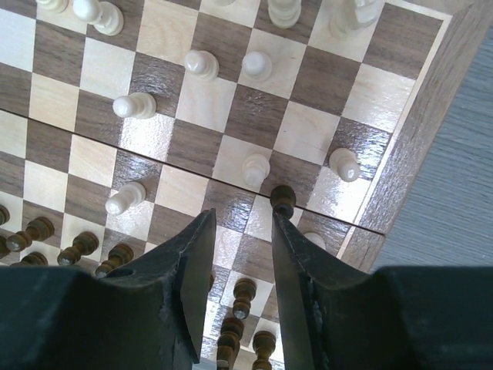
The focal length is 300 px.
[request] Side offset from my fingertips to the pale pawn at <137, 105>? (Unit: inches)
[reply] 2 in to the left
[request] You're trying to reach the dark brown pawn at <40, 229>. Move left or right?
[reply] Left
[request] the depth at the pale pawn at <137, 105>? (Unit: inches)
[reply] Roughly 6 in
